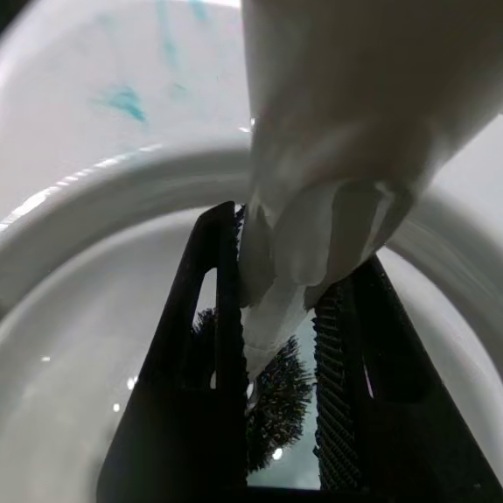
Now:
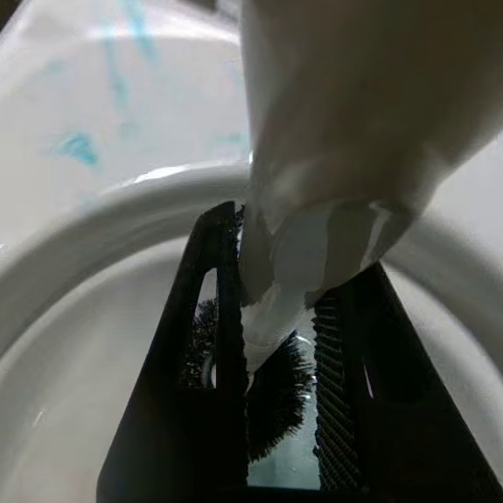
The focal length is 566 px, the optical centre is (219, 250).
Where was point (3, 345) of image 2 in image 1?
[21, 292]
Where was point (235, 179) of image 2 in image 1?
hidden
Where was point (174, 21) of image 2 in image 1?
out of view
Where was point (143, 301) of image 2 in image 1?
[158, 266]
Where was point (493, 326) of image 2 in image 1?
[499, 322]
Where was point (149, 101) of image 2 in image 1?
[197, 65]
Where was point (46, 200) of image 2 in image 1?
[88, 150]
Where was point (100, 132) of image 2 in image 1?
[146, 90]
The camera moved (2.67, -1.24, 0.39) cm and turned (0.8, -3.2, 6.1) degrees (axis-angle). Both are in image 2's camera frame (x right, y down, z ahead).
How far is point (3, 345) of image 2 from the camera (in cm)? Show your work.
Match in image 1: (21, 292)
Lens distortion: small
With the camera's turn undone = (21, 292) rotated by (-0.8, 3.2, -6.1) degrees = (61, 318)
Shift in x = 61 − 3 = 58 px
Pixels from centre = 61 − 219 = -158 px
Depth = (focal length × move right − pixels from centre × move ahead) / shift = (566 × 2.67 − (-158) × 0.39) / 58 = (1511.22 − (-61.62)) / 58 = 1572.84 / 58 = 27.1 cm
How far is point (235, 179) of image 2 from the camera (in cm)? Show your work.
Match in image 1: hidden, so can't triangulate
Depth by eye ≈ 24.4 cm
